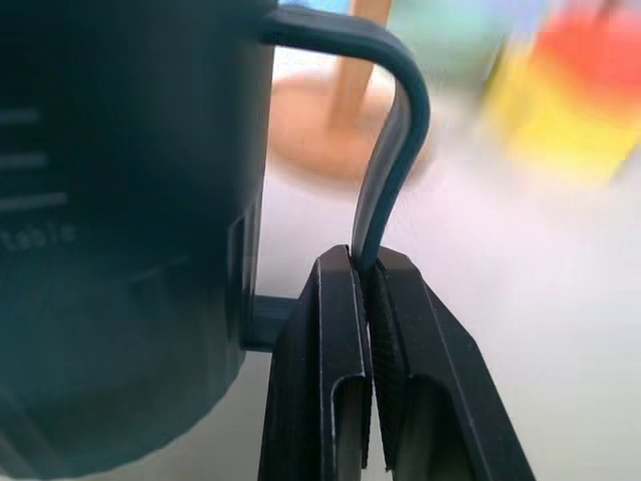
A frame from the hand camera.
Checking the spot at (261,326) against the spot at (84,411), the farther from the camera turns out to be the spot at (261,326).
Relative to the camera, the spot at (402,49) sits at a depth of 6 centimetres.
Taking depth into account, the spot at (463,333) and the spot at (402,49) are 5 centimetres apart.
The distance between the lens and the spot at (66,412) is 7 centimetres.
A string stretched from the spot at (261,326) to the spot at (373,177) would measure 5 centimetres.
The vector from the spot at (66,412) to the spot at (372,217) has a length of 7 centimetres.
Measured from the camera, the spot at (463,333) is 6 centimetres away.
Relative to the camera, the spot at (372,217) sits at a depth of 7 centimetres.
